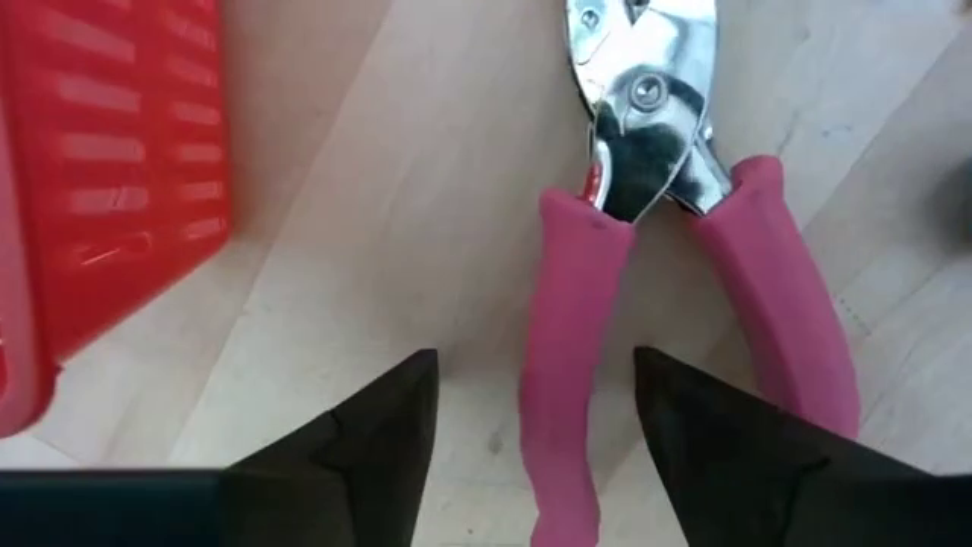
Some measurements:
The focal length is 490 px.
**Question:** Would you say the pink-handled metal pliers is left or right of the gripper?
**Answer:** right

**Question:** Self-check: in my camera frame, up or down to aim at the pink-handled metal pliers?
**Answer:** up

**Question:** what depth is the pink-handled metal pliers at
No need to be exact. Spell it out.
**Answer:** seven centimetres

